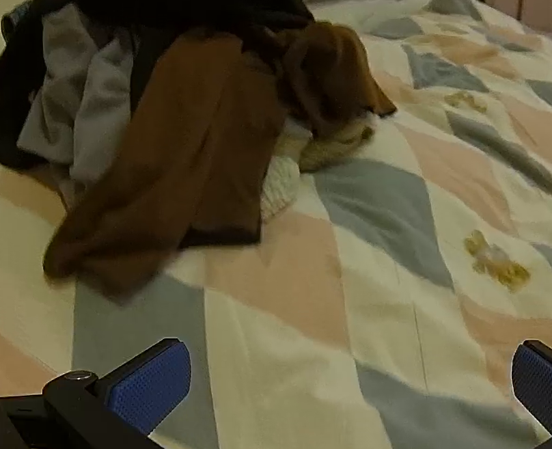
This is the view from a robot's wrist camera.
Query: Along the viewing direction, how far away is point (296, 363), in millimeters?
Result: Looks like 385 mm.
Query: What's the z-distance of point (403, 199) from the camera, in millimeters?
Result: Estimated at 528 mm.
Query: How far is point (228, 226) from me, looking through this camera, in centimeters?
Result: Depth: 46.7 cm.
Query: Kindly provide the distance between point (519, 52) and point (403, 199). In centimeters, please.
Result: About 64.2 cm.
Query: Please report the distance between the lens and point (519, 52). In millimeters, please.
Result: The camera is 933 mm from point (519, 52).
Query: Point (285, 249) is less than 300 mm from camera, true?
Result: no
